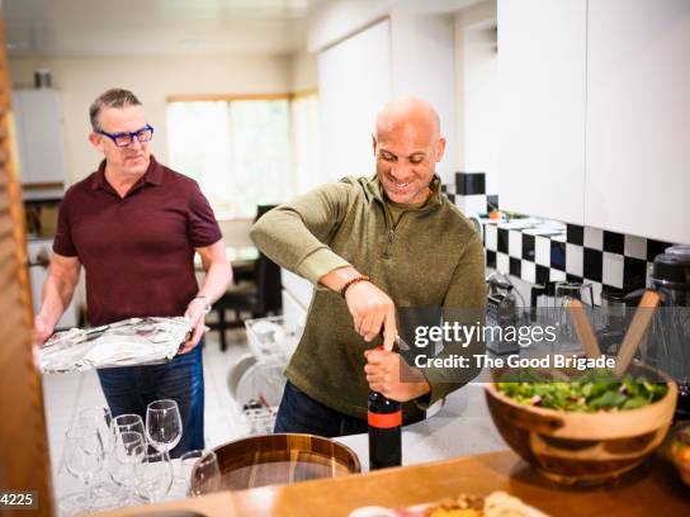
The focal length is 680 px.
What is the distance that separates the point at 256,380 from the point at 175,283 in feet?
4.05

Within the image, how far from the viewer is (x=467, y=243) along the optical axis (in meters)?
1.71

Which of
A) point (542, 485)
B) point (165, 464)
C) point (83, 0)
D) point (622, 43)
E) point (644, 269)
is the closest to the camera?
point (542, 485)

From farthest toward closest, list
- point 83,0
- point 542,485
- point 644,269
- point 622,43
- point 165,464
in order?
point 83,0
point 644,269
point 622,43
point 165,464
point 542,485

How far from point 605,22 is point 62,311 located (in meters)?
1.87

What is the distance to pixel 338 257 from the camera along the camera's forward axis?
146cm

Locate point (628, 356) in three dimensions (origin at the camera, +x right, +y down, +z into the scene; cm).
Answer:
(52, 18, 125)

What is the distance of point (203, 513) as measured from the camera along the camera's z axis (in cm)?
98

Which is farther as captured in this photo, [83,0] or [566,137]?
[83,0]

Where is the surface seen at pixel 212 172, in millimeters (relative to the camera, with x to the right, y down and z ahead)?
(-1375, -888, 7022)

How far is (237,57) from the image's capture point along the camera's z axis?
6.81 m

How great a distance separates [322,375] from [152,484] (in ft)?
2.16

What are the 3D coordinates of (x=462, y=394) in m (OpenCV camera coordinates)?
(0.33, 0.38, 1.92)

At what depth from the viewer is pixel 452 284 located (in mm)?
1706

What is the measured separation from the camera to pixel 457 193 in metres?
3.21

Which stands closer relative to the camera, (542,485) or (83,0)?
(542,485)

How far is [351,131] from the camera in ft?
12.2

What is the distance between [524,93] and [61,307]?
1653 mm

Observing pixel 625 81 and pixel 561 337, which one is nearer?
pixel 625 81

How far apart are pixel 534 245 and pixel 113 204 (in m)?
1.56

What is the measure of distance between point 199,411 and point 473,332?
1179mm

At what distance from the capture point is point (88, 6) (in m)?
4.02

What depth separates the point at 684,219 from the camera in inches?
57.8
